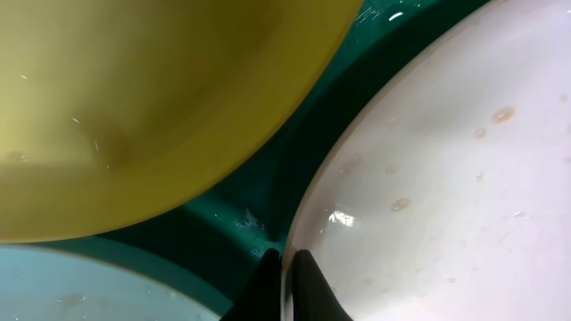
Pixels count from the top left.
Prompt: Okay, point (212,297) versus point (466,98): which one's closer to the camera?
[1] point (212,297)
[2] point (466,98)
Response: 2

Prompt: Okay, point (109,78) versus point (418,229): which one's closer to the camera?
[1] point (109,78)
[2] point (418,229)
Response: 1

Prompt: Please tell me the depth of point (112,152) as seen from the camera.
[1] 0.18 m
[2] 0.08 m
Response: 2

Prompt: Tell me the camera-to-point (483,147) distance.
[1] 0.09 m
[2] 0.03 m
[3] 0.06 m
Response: 1

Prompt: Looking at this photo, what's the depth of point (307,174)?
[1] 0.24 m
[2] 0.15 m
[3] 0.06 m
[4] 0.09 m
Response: 4

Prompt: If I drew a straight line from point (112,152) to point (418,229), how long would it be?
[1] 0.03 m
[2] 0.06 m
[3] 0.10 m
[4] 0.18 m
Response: 3

